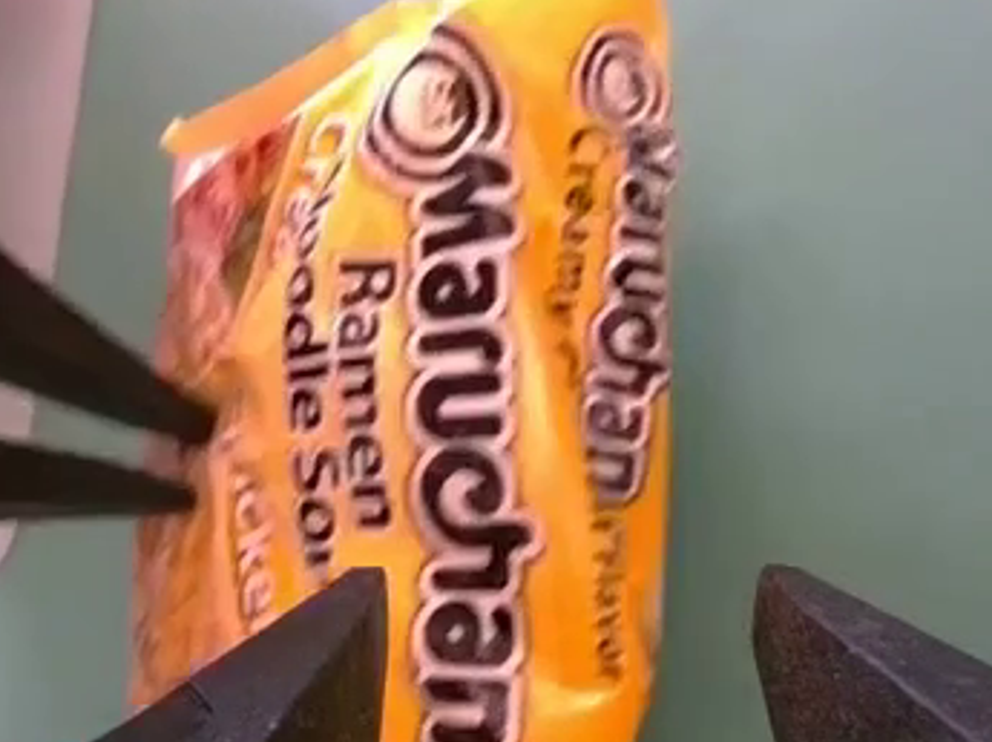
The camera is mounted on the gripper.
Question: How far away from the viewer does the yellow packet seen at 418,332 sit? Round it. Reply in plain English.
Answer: Looks like 5 inches.

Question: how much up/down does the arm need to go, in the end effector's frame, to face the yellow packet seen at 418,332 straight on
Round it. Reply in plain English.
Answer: 1 inch up.

